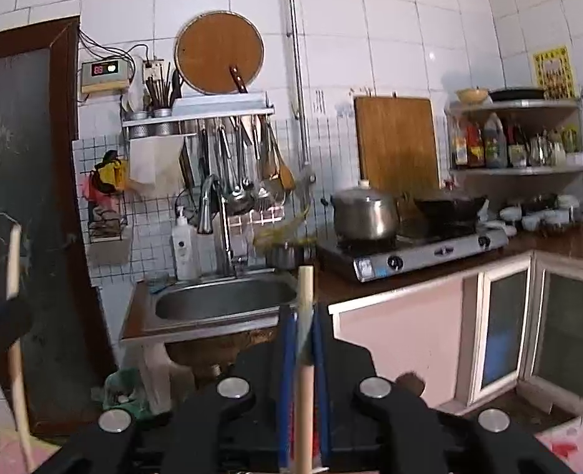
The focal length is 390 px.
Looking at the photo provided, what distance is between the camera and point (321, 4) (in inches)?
60.37

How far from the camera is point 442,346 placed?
135.5 centimetres

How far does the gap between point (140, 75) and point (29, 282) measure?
0.984 meters

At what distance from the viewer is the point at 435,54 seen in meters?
1.757

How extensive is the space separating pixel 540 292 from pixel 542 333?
0.193 m

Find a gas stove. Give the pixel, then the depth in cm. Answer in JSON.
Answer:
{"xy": [419, 250], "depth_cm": 126.3}

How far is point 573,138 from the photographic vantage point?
1496 mm

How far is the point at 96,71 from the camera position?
4.151ft

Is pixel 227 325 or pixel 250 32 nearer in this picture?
pixel 227 325

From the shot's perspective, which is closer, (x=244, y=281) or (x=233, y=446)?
(x=233, y=446)

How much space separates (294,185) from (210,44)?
2.247 feet

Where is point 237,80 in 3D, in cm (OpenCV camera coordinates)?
(-22.2, -63.0, 146.1)

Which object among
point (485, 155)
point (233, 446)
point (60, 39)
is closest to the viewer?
point (233, 446)

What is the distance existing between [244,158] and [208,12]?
661 mm

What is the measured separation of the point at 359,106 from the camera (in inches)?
64.66

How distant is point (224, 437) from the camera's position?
68 mm

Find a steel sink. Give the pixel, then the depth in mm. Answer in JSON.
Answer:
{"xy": [225, 303], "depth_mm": 1204}

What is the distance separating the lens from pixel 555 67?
1547 mm

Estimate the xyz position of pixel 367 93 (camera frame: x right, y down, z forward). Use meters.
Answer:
(0.349, -0.656, 1.664)
